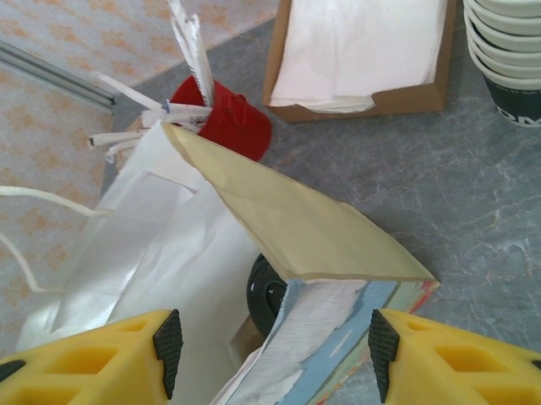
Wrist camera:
ok so the surface at (46, 124) and the surface at (347, 159), which one is further away from the camera in this shot Probably the surface at (46, 124).
Range to the surface at (161, 305), in inches? It's about 10.2 inches away.
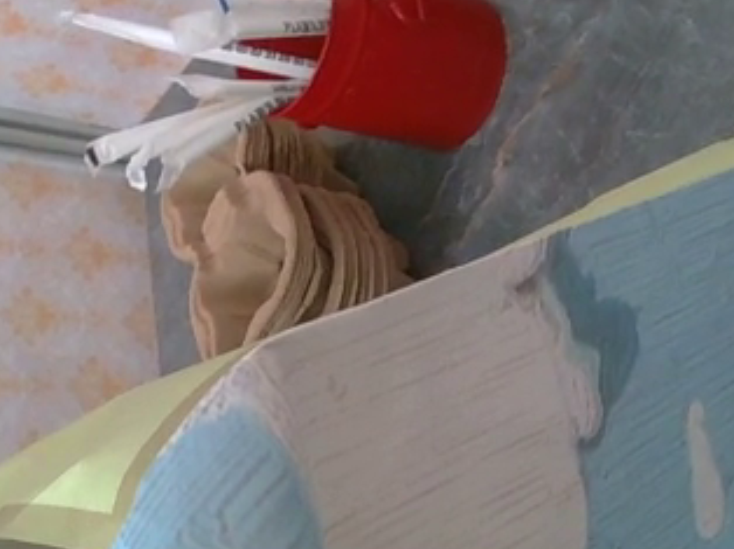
ok so the surface at (400, 115) and the surface at (143, 311), which one is further away from the camera in this shot Probably the surface at (143, 311).
Range to the surface at (456, 153), in inches? It's about 20.9 inches away.
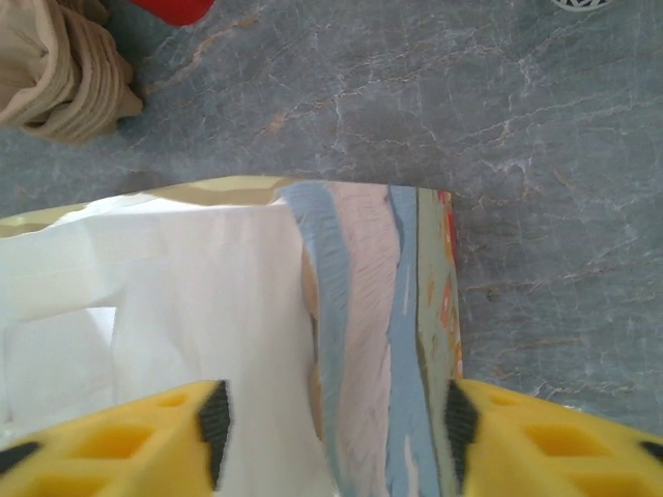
ok so the surface at (579, 318) and the surface at (102, 69), which one is further away from the camera in this shot Probably the surface at (102, 69).
Range to the surface at (460, 330), in inches? It's about 13.0 inches away.
